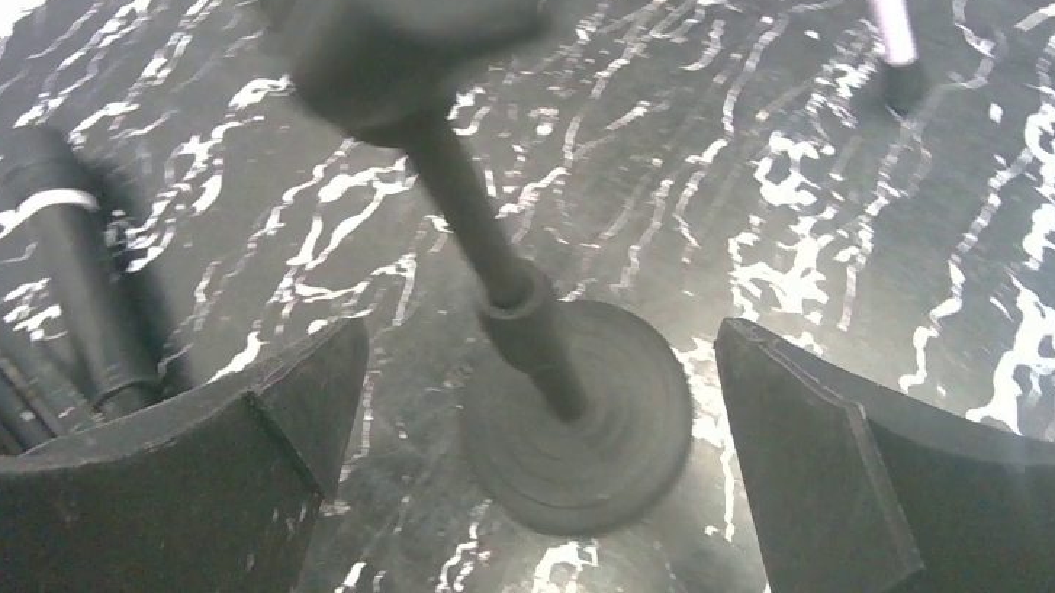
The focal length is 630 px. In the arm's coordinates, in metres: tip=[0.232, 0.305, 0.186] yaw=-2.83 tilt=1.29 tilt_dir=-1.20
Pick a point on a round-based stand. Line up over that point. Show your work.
Round-based stand: pixel (576, 476)
Where the gripper would land: (613, 429)
Error right in the image ~ -0.018 m
Error up in the image ~ -0.020 m
Image right, in the arm's axes = (cos(yaw), sin(yaw)) = (cos(-2.83), sin(-2.83)) = (-0.952, -0.307)
Image up, in the arm's axes = (-sin(yaw), cos(yaw)) = (0.307, -0.952)
Move = error right * image right + error up * image up = -0.018 * (-0.952, -0.307) + (-0.020) * (0.307, -0.952) = (0.011, 0.025) m
New position = tip + move = (0.232, 0.305) + (0.011, 0.025) = (0.243, 0.330) m
Distance to move = sqrt(0.011**2 + 0.025**2) = 0.027 m
Already lined up (within 0.02 m)? 0.027 >= 0.02, so no
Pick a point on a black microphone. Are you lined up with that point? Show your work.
Black microphone: pixel (47, 179)
Where the gripper would land: (613, 429)
Error right in the image ~ -0.346 m
Error up in the image ~ 0.160 m
Image right, in the arm's axes = (cos(yaw), sin(yaw)) = (cos(-2.83), sin(-2.83)) = (-0.952, -0.307)
Image up, in the arm's axes = (-sin(yaw), cos(yaw)) = (0.307, -0.952)
Move = error right * image right + error up * image up = -0.346 * (-0.952, -0.307) + 0.160 * (0.307, -0.952) = (0.379, -0.046) m
New position = tip + move = (0.232, 0.305) + (0.379, -0.046) = (0.611, 0.259) m
Distance to move = sqrt(0.379**2 + (-0.046)**2) = 0.382 m
Lined up (within 0.02 m)? 0.382 >= 0.02, so no
